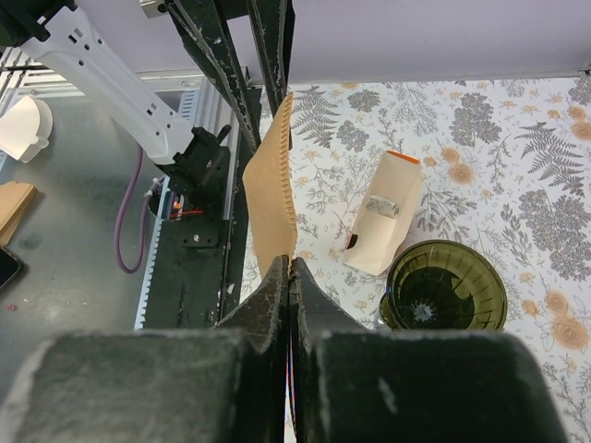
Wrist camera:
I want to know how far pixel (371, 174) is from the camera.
Estimated at 627 mm.

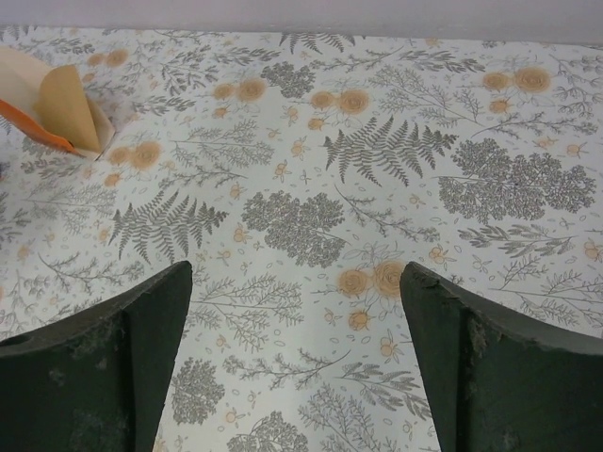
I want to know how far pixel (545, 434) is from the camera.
Estimated at 67 mm.

